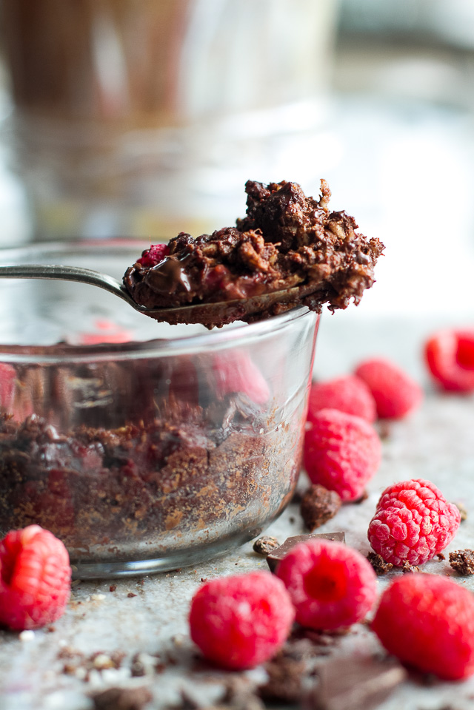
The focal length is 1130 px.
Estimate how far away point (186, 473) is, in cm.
24.8
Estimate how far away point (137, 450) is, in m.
0.244
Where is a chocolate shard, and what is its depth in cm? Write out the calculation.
Location: (297, 540)
Opposite edges: (266, 558), (341, 531)
Size in the image = √((341 − 266)² + (558 − 531)²) = 80 px
Actual size ≈ 1.8 cm
Depth = focal length × actual size / size in the image = 1130 × 1.8 / 80 = 25.4 cm
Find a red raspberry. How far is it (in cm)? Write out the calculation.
Location: (241, 619)
Opposite edges: (192, 639), (289, 599)
Size in the image = √((289 − 192)² + (639 − 599)²) = 105 px
Actual size ≈ 2.1 cm
Depth = focal length × actual size / size in the image = 1130 × 2.1 / 105 = 22.6 cm
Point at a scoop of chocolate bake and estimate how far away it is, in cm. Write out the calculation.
Location: (261, 260)
Opposite edges: (124, 282), (377, 240)
Size in the image = √((377 − 124)² + (282 − 240)²) = 256 px
Actual size ≈ 5.8 cm
Depth = focal length × actual size / size in the image = 1130 × 5.8 / 256 = 25.6 cm
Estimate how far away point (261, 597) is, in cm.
22.4
